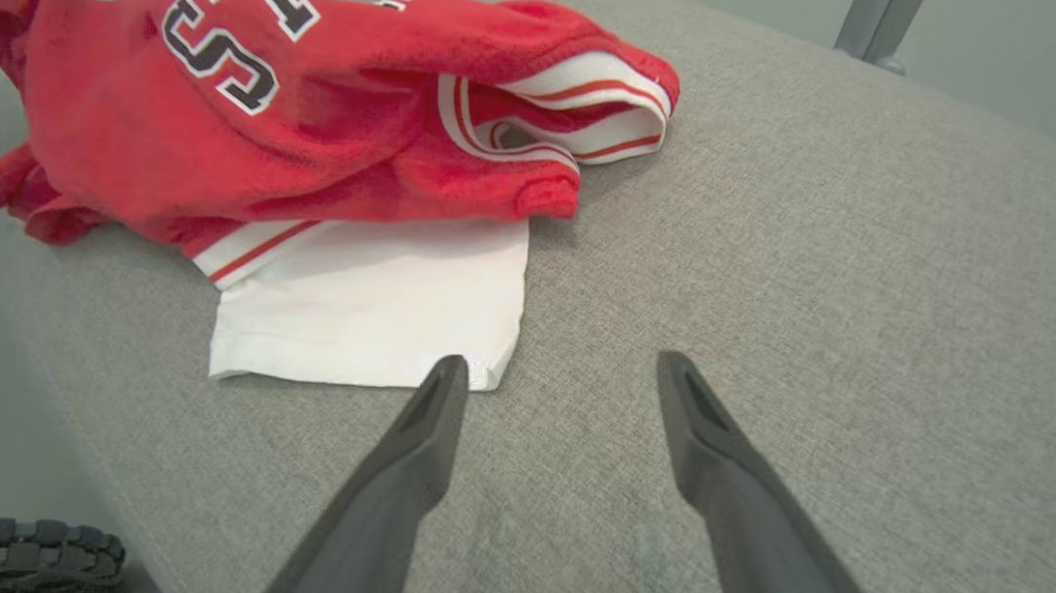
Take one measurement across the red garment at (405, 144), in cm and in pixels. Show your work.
Real size ≈ 27.2 cm
Edges: (30, 126), (628, 155)
Size in pixels = √((628 − 30)² + (155 − 126)²) = 599 px
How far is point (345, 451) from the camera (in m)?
0.169
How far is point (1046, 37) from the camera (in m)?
0.432
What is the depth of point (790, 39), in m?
0.314
